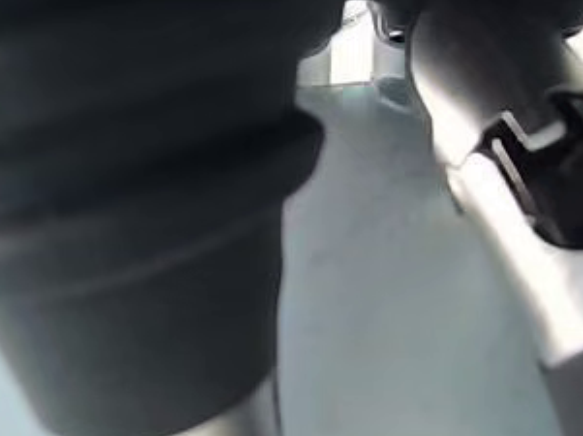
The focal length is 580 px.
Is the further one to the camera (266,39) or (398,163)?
(398,163)

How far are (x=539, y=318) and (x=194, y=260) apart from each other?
4.1 cm

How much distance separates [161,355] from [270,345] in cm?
1.4

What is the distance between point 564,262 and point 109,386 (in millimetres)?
51

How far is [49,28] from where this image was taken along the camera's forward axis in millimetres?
47

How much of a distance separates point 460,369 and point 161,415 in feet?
0.147

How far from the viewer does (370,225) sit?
0.292ft

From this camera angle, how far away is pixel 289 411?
0.274 feet

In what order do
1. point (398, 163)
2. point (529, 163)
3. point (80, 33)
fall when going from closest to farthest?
point (80, 33)
point (529, 163)
point (398, 163)

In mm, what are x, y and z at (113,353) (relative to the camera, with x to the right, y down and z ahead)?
(-18, 14, 58)

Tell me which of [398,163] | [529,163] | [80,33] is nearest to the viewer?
[80,33]

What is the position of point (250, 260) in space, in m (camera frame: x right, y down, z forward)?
(-0.004, 0.004, 0.061)

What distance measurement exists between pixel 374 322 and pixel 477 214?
23 millimetres

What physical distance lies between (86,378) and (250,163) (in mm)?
28

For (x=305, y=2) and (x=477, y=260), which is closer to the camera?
(x=305, y=2)

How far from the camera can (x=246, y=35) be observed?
0.183 ft

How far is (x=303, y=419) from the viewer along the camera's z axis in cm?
8.4

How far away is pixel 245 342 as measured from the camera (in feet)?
0.206

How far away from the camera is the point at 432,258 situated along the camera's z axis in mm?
88

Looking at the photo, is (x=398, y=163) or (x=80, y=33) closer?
(x=80, y=33)

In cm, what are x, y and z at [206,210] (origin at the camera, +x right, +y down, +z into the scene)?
(-0.8, -0.1, 5.5)

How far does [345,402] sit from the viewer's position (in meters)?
0.085

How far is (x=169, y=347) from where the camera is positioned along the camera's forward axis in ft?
0.191
